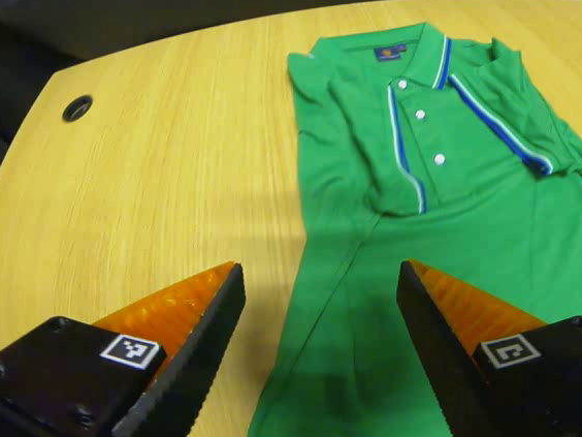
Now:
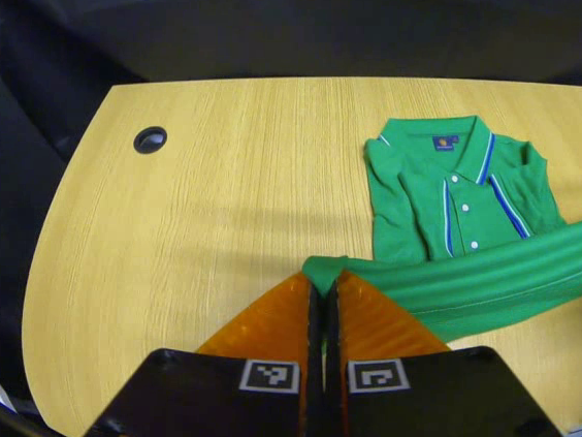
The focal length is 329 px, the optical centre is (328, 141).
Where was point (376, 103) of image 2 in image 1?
[308, 30]
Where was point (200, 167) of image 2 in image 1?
[119, 123]
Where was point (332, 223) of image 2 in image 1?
[248, 155]
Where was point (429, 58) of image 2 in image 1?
out of view
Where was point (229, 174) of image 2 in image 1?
[145, 123]
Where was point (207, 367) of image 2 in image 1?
on the gripper
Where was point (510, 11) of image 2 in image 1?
out of view
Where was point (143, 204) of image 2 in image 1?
[64, 168]
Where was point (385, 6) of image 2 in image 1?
out of view
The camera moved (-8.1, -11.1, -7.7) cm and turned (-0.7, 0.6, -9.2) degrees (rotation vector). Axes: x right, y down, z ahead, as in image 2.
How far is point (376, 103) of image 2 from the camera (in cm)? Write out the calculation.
Same point in image 1: (308, 30)
Lens distortion: too large to triangulate
Depth by eye: about 51.9 cm
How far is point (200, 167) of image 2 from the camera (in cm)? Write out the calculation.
Same point in image 1: (119, 123)
Lens distortion: too large to triangulate
Depth by eye: about 42.6 cm
